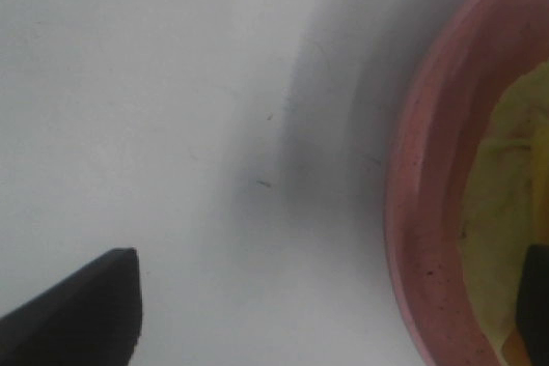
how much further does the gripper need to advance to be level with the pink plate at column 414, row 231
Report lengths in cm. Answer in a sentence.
In the gripper's forward direction, the gap from the tips to the pink plate at column 414, row 231 measures 7.4 centimeters.
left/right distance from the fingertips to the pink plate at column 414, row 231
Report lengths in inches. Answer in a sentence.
The lateral move that lines the hand up with the pink plate at column 414, row 231 is 1.3 inches to the right.
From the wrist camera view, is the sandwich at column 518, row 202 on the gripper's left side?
No
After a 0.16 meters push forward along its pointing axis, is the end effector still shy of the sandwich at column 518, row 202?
No
